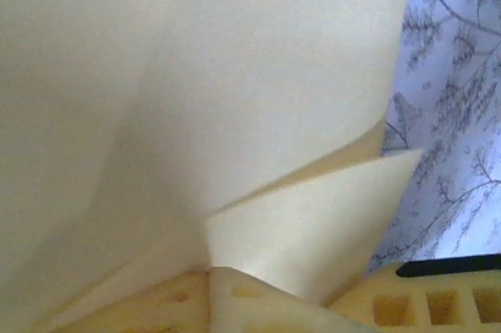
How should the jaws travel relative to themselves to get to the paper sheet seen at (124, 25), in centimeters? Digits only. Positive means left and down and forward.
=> 1, -5, -1
